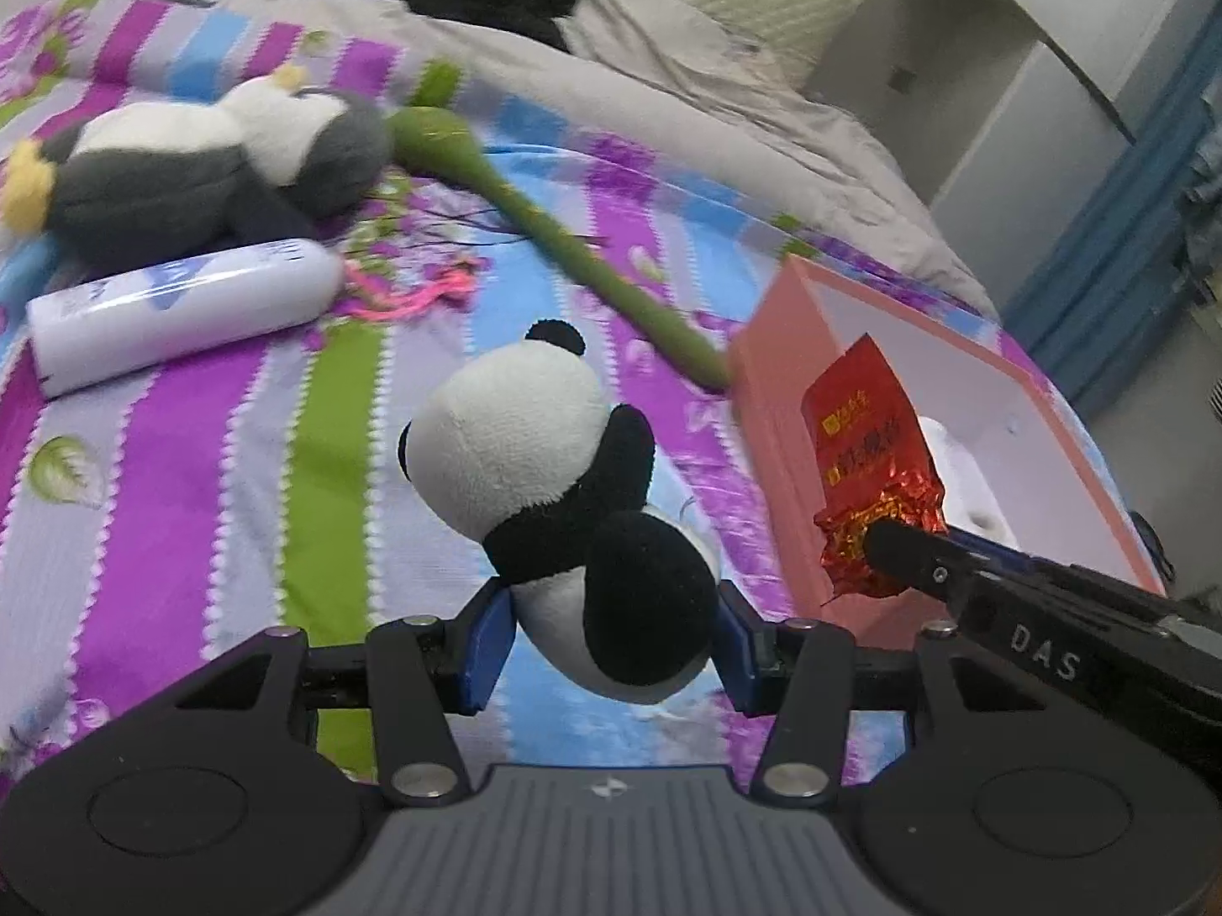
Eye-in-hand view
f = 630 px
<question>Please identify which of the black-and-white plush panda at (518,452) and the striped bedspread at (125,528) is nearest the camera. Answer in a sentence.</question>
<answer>It looks like the black-and-white plush panda is nearer.</answer>
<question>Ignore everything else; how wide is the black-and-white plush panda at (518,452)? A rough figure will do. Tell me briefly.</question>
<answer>5 cm wide.</answer>
